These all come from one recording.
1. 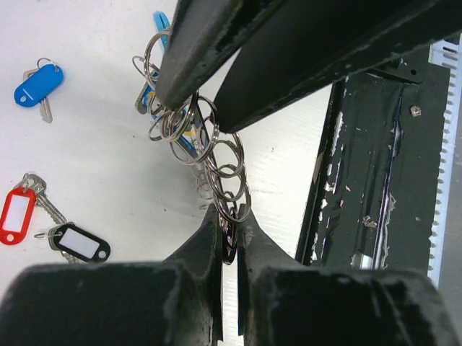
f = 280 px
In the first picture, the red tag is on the left.
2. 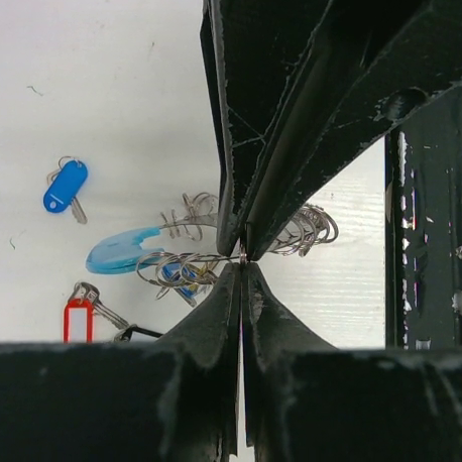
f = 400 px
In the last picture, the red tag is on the left.
